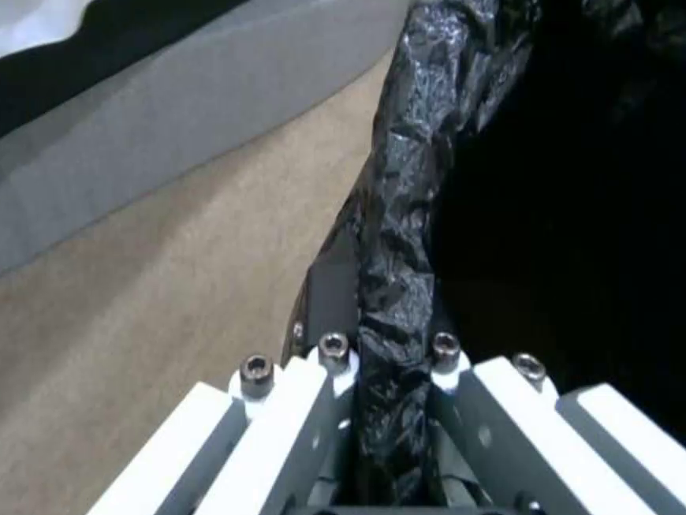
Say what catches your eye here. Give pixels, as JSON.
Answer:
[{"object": "trash bin", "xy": [408, 207]}]

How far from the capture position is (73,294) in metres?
0.47

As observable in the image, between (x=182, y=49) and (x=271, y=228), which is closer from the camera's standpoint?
(x=182, y=49)

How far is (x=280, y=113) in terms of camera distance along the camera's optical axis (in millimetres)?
697

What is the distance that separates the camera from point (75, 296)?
1.539 ft

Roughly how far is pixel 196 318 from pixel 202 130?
22.1 cm

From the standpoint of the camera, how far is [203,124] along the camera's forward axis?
1.871 feet

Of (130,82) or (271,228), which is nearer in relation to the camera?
(130,82)

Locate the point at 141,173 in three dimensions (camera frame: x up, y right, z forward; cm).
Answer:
(9.0, -28.6, 53.4)

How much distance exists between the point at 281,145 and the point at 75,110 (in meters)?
0.35

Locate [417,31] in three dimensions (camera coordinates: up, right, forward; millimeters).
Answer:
(56, 25, 128)

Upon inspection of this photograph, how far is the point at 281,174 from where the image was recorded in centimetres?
66.6

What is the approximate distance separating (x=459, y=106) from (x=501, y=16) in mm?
37

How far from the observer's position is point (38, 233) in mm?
458

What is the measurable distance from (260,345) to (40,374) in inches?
9.75

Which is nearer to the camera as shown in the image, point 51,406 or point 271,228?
point 51,406

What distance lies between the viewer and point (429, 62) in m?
0.12

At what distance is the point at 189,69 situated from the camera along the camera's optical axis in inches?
19.66
